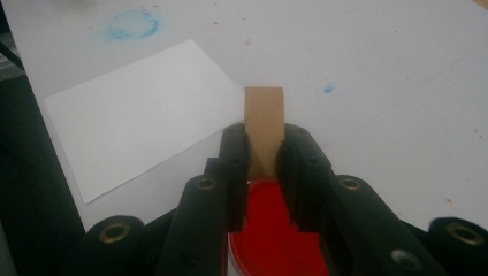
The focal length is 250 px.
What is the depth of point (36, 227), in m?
0.167
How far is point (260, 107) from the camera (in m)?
0.097
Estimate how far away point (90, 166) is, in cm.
18.4
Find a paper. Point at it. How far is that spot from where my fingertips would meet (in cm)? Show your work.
Where the fingertips would meet: pixel (263, 152), depth ≈ 11.2 cm
Paper: pixel (131, 117), depth ≈ 20.6 cm
Forward = object depth − fingertip depth = 20.6 − 11.2 = 9.4 cm
Right of the fingertips ≈ -10.1 cm
Down from the fingertips ≈ -2.3 cm
Distance = √(forward² + right² + down²) = √(9.4² + (-10.1)² + (-2.3)²) = 14.0 cm
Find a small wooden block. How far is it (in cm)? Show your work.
Location: (265, 115)
Opposite edges: (264, 87), (264, 176)
Apparent size = 176 − 87 = 89 px
True size ≈ 3.4 cm
Distance from the camera = focal length × true size ÷ apparent size = 250 × 3.4 ÷ 89 = 9.6 cm
